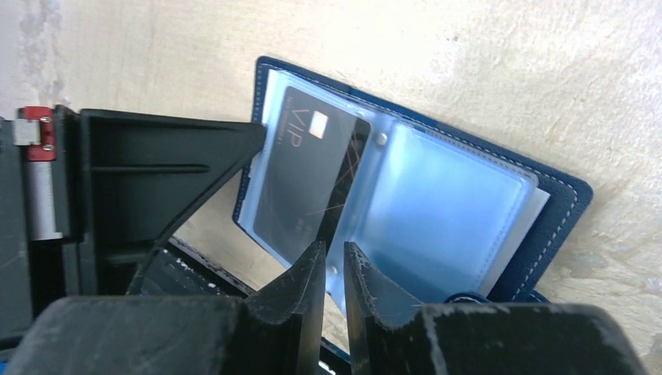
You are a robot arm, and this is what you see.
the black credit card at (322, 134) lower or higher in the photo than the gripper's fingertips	Higher.
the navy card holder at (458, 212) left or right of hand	Right.
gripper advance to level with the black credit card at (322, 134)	44 millimeters.
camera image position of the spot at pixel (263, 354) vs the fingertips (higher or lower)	Lower.
